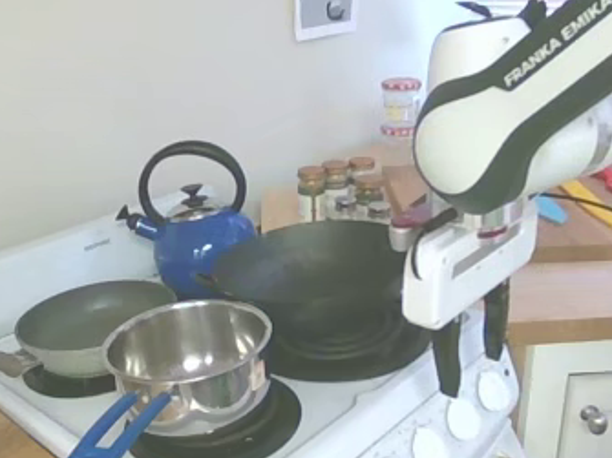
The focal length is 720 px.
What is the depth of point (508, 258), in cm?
71.0
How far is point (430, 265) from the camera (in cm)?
61.7
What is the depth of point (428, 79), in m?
0.631
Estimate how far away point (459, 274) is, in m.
0.645
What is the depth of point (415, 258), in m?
0.616
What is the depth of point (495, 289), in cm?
73.5
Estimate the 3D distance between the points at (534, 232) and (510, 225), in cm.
4.8
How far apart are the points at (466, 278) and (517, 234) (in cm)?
10.1
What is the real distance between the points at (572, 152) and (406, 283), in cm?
18.2
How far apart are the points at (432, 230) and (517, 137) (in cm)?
16.2
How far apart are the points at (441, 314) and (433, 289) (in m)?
0.029
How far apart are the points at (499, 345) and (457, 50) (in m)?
0.322
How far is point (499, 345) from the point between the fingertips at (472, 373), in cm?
4.4
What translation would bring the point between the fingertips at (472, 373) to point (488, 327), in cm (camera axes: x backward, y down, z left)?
-1.6, -4.5, -2.2
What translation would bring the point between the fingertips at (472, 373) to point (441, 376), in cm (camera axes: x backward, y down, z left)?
3.5, -0.3, 4.1
